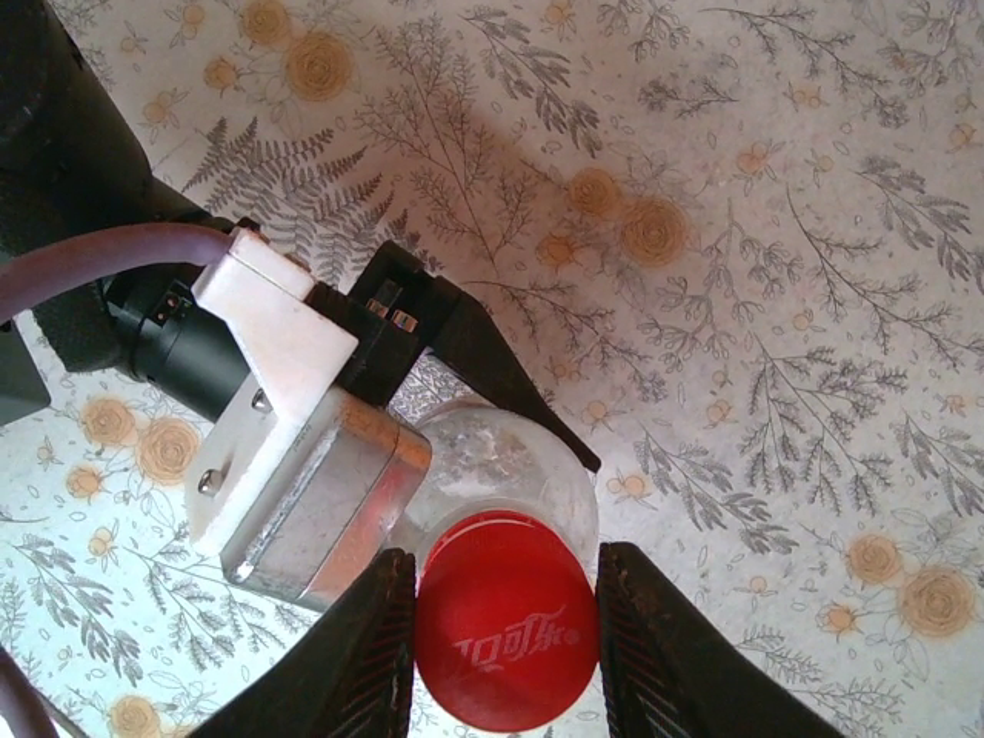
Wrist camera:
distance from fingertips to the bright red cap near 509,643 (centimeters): 1
